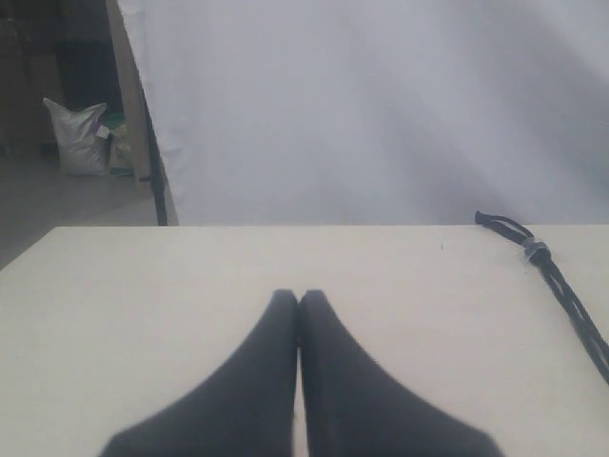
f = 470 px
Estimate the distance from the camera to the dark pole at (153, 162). approximately 97.2 cm
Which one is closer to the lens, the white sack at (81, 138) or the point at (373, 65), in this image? the point at (373, 65)
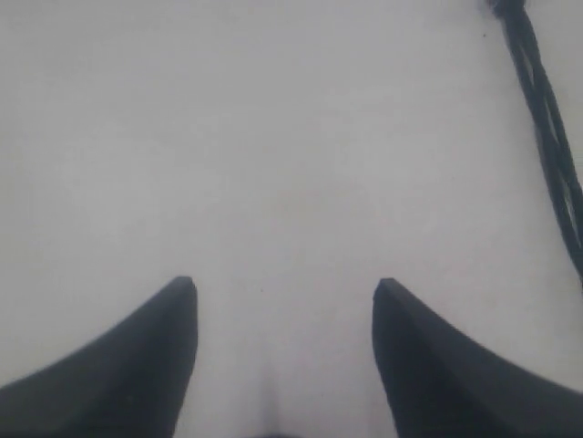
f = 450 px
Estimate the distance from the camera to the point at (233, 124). approximately 35.4 cm
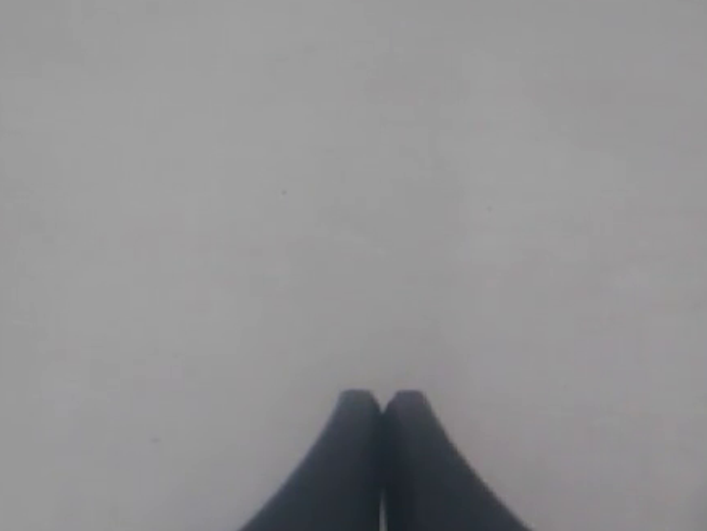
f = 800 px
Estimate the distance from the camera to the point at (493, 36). approximately 34.2 cm
